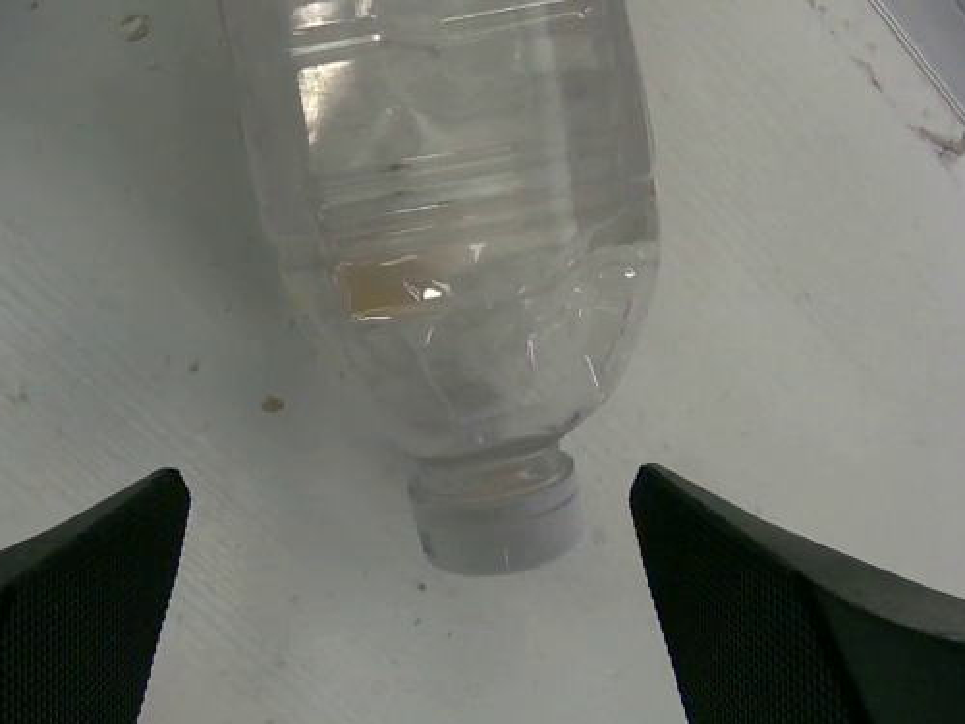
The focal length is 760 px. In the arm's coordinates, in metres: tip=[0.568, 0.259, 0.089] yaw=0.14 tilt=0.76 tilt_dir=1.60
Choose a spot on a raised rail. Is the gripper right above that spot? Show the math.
Raised rail: pixel (913, 18)
Going straight down, the gripper lands at: (385, 398)
Gap right in the picture ~ 0.156 m
Gap up in the picture ~ 0.111 m
Picture right, in the arm's axes = (cos(yaw), sin(yaw)) = (cos(0.14), sin(0.14)) = (0.990, 0.140)
Picture up, in the arm's axes = (-sin(yaw), cos(yaw)) = (-0.140, 0.990)
Move = gap right * picture right + gap up * picture up = 0.156 * (0.990, 0.140) + 0.111 * (-0.140, 0.990) = (0.139, 0.132) m
Goal = tip + move = (0.568, 0.259) + (0.139, 0.132) = (0.707, 0.391) m
Length of the move = sqrt(0.139**2 + 0.132**2) = 0.192 m
Lined up (within 0.02 m)? 0.192 >= 0.02, so no
